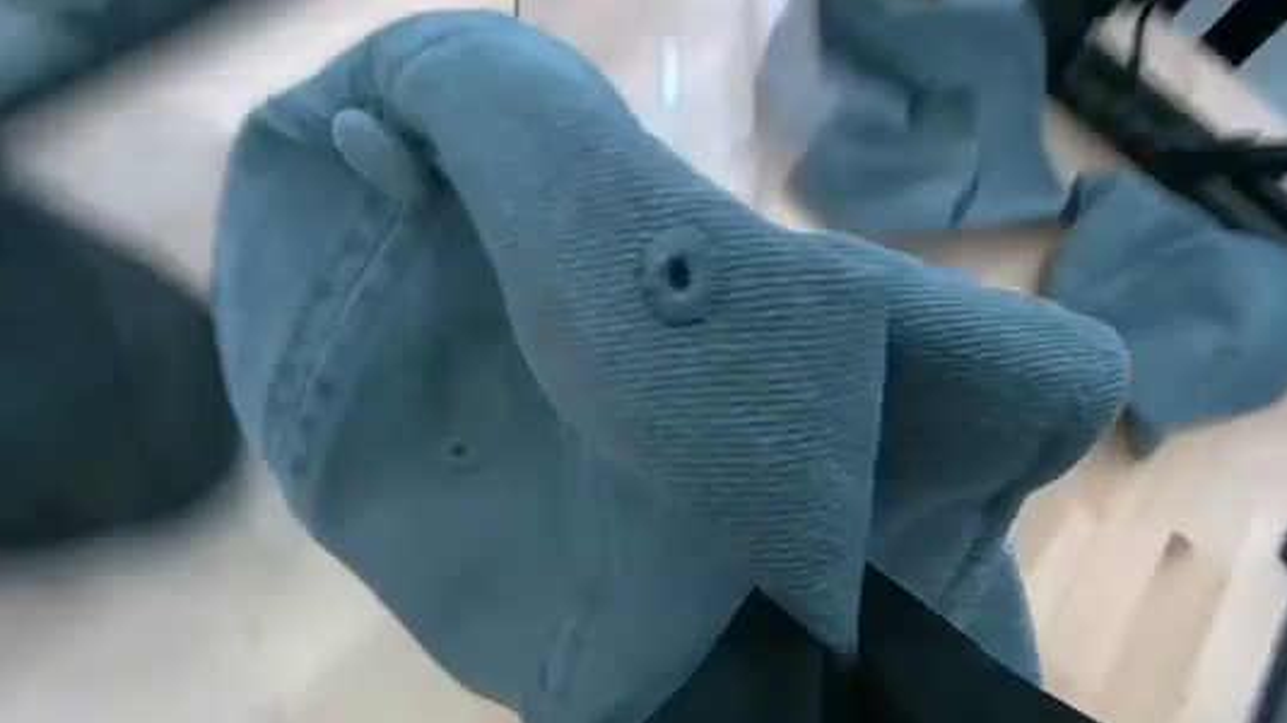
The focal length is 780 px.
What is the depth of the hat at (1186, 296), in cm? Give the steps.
Real size: about 18.4 cm
Edge pixels: (1118, 173), (1250, 409)
Size in the image = sqrt((1250 - 1118)^2 + (409 - 173)^2) = 270 px
Depth = focal length * real size / size in the image = 780 * 18.4 / 270 = 53.2 cm
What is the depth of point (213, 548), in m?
0.34
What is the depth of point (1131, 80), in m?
0.61
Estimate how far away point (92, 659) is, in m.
0.32
